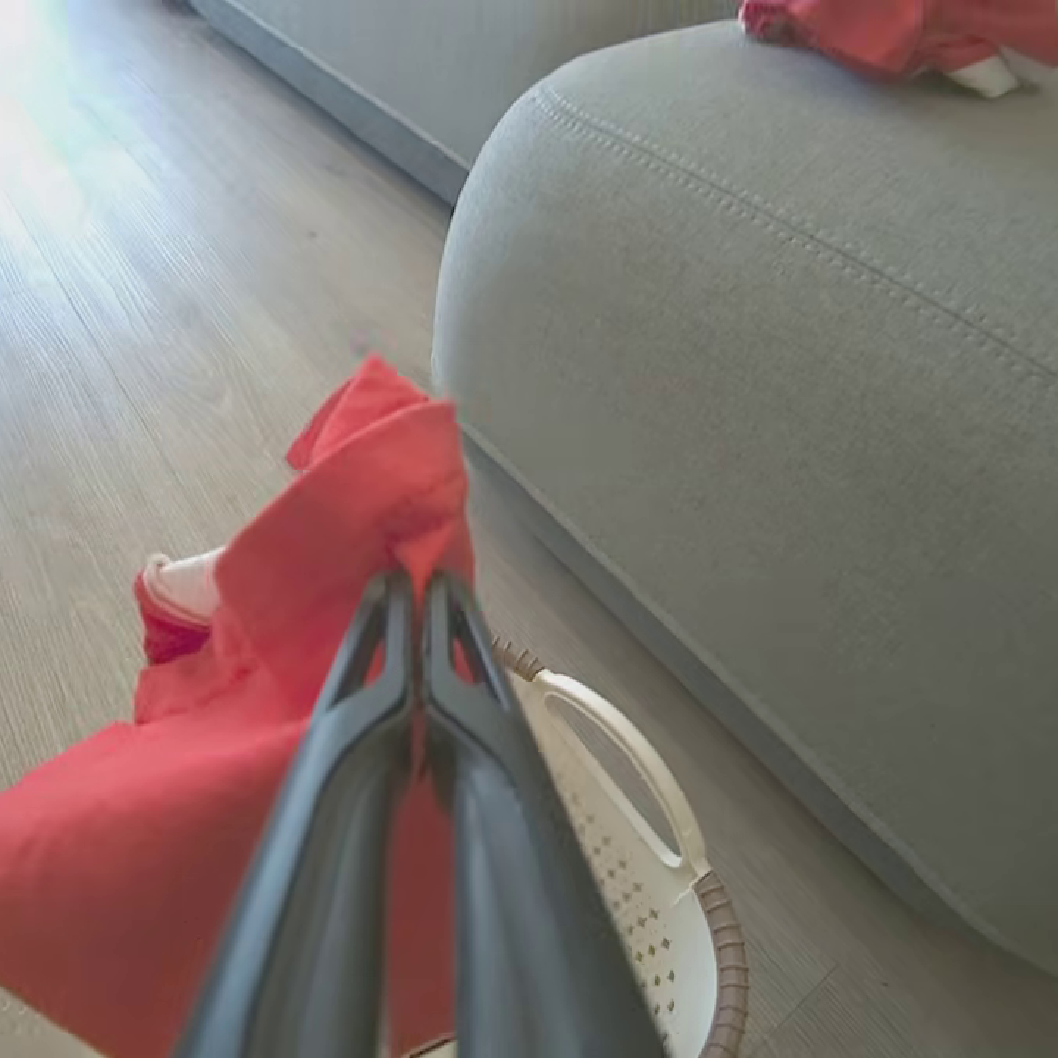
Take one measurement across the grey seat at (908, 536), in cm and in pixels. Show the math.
Real size ≈ 42.7 cm
Endpoints: (908, 85), (908, 895)
Apparent size = 895 - 85 = 810 px
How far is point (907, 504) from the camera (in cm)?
30.0
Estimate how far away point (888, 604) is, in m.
0.319
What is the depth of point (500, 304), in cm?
45.4
